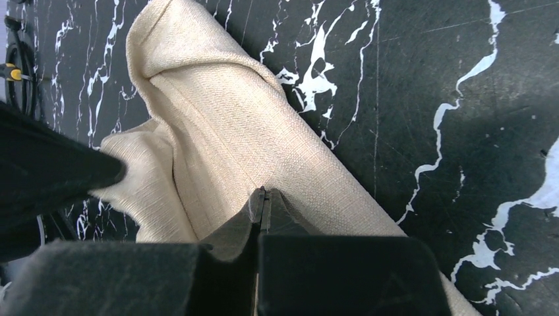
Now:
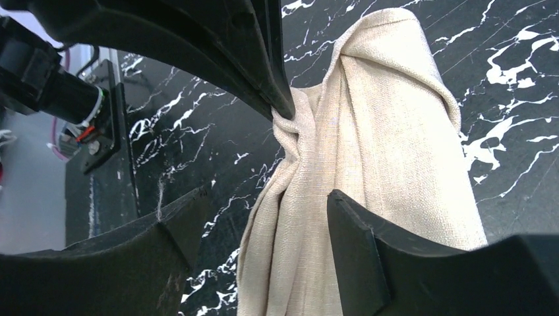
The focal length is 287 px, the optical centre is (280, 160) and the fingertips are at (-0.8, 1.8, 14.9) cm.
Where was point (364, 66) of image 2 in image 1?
[172, 75]
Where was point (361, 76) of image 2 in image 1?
[176, 87]
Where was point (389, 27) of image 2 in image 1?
[163, 21]
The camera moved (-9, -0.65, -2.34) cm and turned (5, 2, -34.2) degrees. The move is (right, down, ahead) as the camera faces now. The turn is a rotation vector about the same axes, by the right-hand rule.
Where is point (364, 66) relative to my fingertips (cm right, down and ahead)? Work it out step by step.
Same point in image 1: (172, 75)
Lens distortion: small
With the camera's turn undone = (172, 75) rotated by (-5, -2, 34.2) degrees = (223, 52)
Disparity in x = 223 − 364 = -141 px
Pixels from centre = 223 − 280 = -57 px
Depth = (focal length × move right − pixels from centre × move ahead) ÷ disparity = (287 × (-9) − (-57) × (-2.34)) ÷ (-141) = (-2583 − 133.38) ÷ (-141) = -2716.38 ÷ (-141) = 19.3 cm
Right of the camera = (x − centre x) × depth ÷ focal length = (364 − 280) × 19.3 ÷ 287 = 5.6 cm
Down from the camera = (y − centre y) × depth ÷ focal length = (66 − 160) × 19.3 ÷ 287 = -6.3 cm
From the fingertips = (right, down, depth) − fingertips = (5.6, -6.3, 19.3) − (-0.8, 1.8, 14.9) = (6.4, -8.1, 4.4) cm
Between the fingers? no
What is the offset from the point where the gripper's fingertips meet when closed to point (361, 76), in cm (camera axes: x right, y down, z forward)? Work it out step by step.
Same point in image 1: (176, 87)
Lens distortion: small
With the camera's turn undone = (176, 87) rotated by (-5, -2, 34.2) degrees = (219, 64)
Disparity in x = 219 − 361 = -142 px
Pixels from centre = 219 − 280 = -61 px
Depth = (focal length × move right − pixels from centre × move ahead) ÷ disparity = (287 × (-9) − (-61) × (-2.34)) ÷ (-142) = (-2583 − 142.74) ÷ (-142) = -2725.74 ÷ (-142) = 19.2 cm
Right of the camera = (x − centre x) × depth ÷ focal length = (361 − 280) × 19.2 ÷ 287 = 5.4 cm
Down from the camera = (y − centre y) × depth ÷ focal length = (76 − 160) × 19.2 ÷ 287 = -5.6 cm
From the fingertips = (right, down, depth) − fingertips = (5.4, -5.6, 19.2) − (-0.8, 1.8, 14.9) = (6.2, -7.4, 4.3) cm
Between the fingers? no
